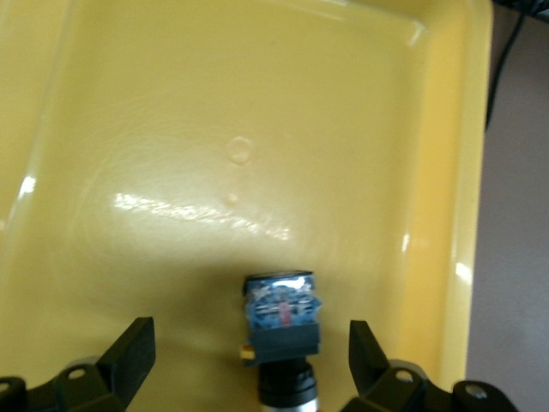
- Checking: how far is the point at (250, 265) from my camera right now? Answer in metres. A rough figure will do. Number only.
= 0.19
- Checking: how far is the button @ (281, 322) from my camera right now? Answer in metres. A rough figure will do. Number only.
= 0.16
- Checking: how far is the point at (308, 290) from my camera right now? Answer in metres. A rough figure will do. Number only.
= 0.17
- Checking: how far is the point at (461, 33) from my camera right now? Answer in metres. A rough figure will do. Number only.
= 0.20
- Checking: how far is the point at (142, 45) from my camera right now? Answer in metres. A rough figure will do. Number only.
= 0.19
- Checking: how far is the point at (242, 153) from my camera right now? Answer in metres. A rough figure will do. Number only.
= 0.19
